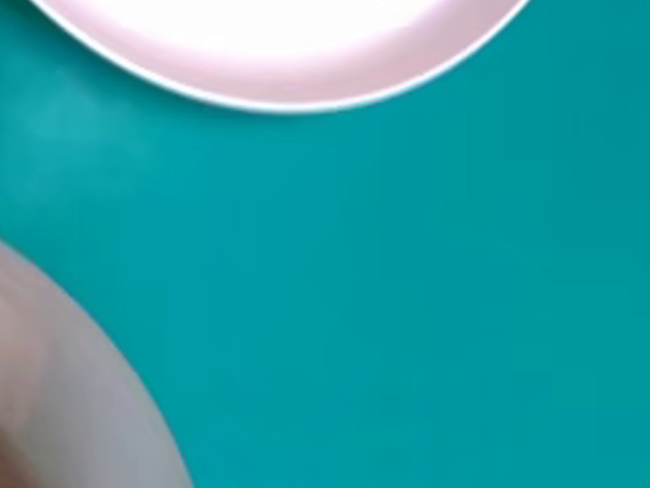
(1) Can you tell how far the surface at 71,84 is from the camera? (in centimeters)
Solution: 21.8
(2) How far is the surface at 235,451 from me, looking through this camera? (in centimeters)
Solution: 24.9
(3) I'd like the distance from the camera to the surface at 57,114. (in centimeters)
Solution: 21.8
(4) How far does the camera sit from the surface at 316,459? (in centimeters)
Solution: 26.2
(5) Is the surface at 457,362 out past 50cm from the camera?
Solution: no
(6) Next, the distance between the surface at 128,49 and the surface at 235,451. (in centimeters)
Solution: 11.5
